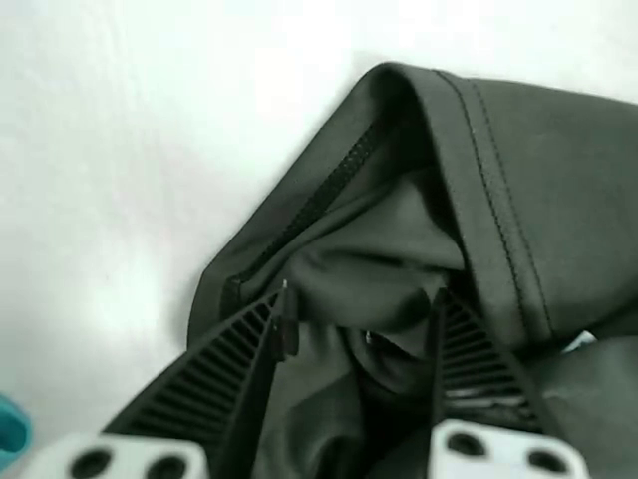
[request] If you measured straight from the point at (118, 110) to the point at (516, 435) with a ruler, what would you get?
Options: 12.4 centimeters | 7.3 centimeters
[reply] 12.4 centimeters
[request] Distance of the point at (483, 91) from the lens?
Options: 19.1 centimeters | 6.8 centimeters | 11.4 centimeters | 4.1 centimeters
[reply] 11.4 centimeters
[request] From the point at (209, 400), how far is the point at (483, 91)?
Options: 15.6 centimeters | 9.6 centimeters
[reply] 9.6 centimeters
[request] which one closer to camera, the point at (118, 110) or the point at (516, 435)?
Options: the point at (118, 110) | the point at (516, 435)
[reply] the point at (516, 435)
[request] does the camera sit more than 20 centimeters from the point at (565, 223)
Options: Yes | No
[reply] No
[request] Work out how far the point at (310, 123) is from the point at (482, 238).
Options: 5.7 centimeters | 8.0 centimeters
[reply] 5.7 centimeters
